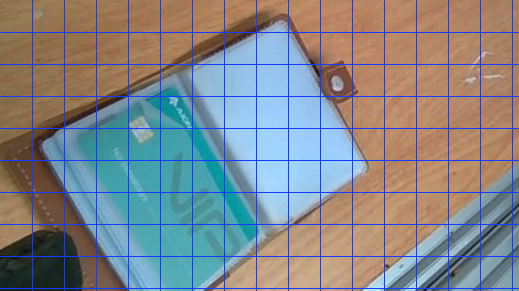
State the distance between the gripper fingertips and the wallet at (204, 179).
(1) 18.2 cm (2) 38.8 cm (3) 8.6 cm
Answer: 1
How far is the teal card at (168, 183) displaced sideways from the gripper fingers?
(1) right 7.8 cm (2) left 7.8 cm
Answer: 2
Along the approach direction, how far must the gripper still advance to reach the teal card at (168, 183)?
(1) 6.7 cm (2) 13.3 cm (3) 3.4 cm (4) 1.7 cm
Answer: 2
